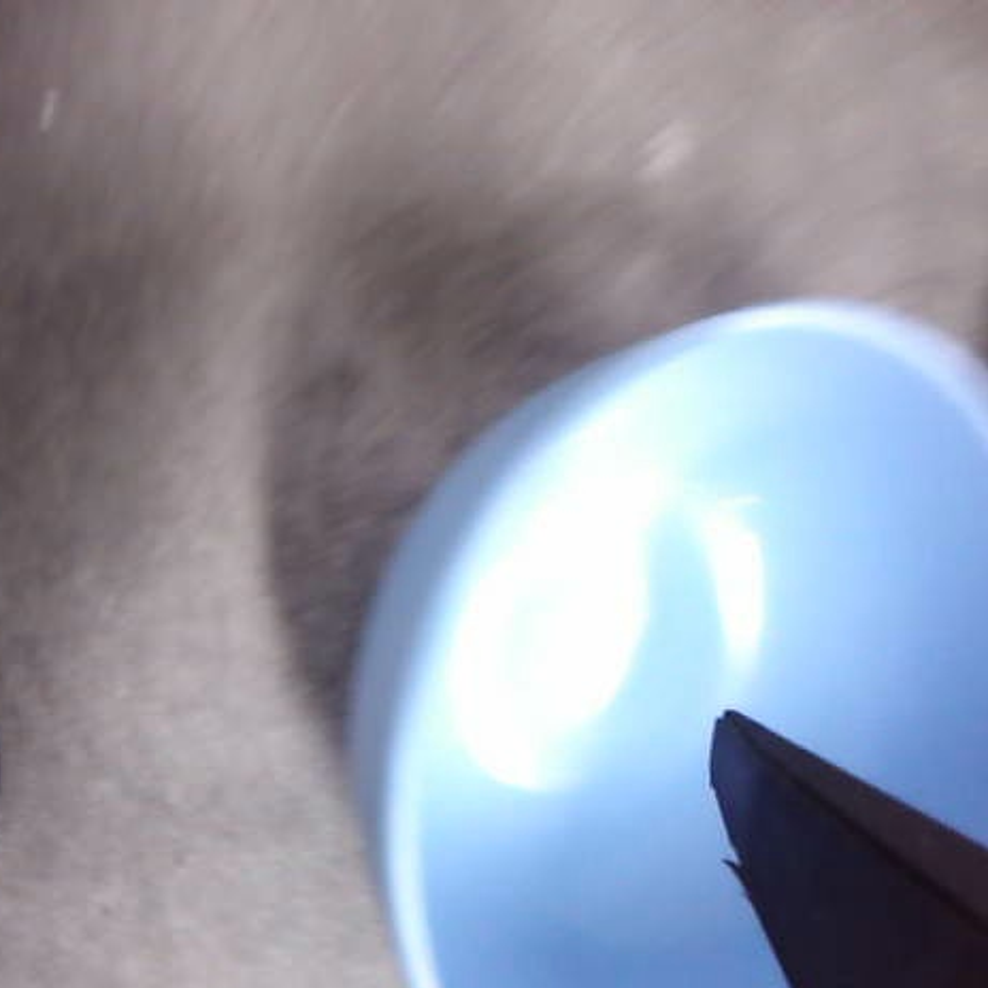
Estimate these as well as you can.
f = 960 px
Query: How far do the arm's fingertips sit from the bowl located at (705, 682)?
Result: 10.8 centimetres
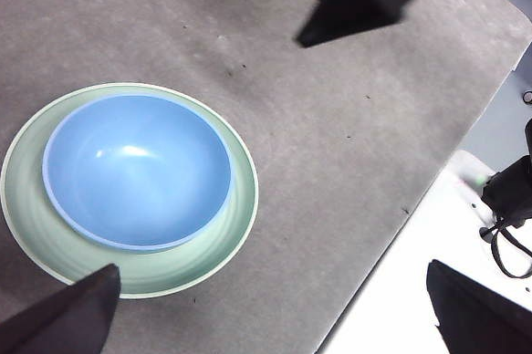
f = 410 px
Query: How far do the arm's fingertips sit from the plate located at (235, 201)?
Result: 25.7 centimetres
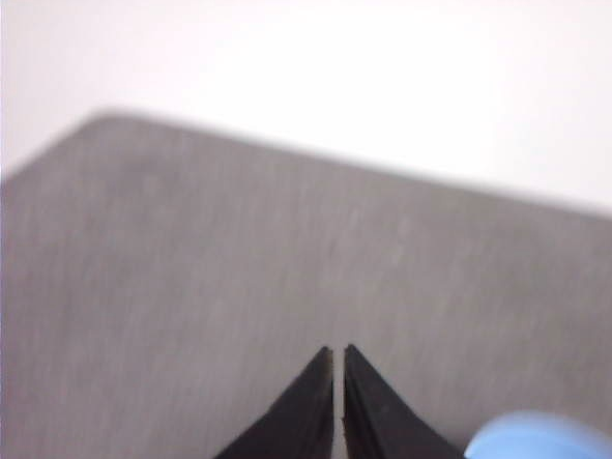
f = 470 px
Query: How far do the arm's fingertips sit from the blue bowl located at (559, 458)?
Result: 24.7 centimetres
